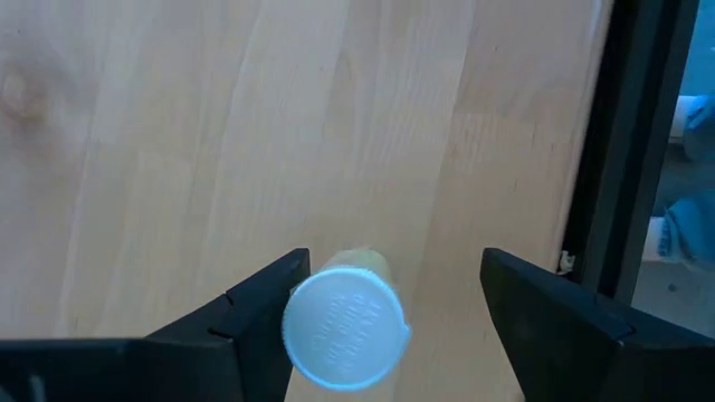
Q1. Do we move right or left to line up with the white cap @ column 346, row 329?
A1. For the white cap @ column 346, row 329, it's left.

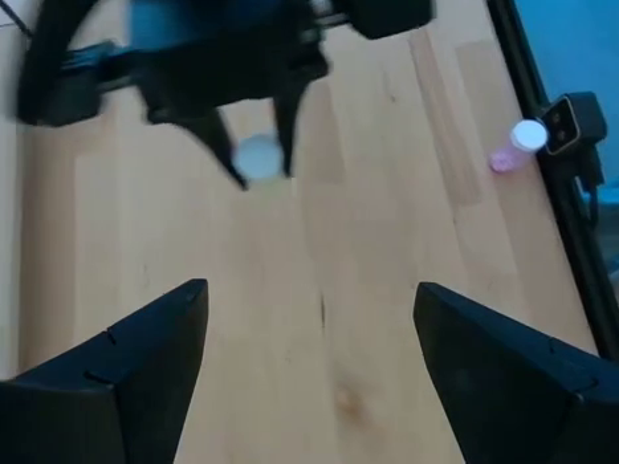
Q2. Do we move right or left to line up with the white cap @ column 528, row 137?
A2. For the white cap @ column 528, row 137, it's right.

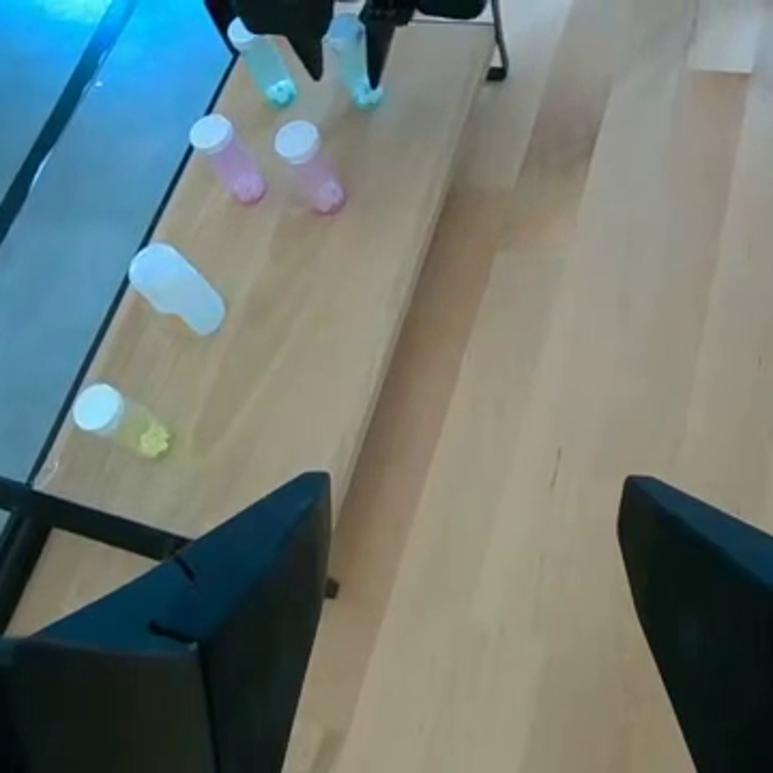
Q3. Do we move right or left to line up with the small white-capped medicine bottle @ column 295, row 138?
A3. For the small white-capped medicine bottle @ column 295, row 138, it's left.

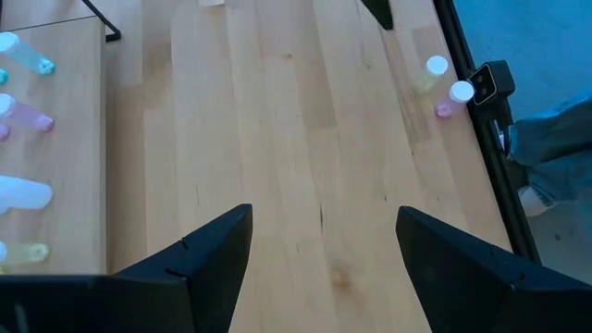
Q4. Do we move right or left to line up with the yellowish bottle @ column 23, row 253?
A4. For the yellowish bottle @ column 23, row 253, it's left.

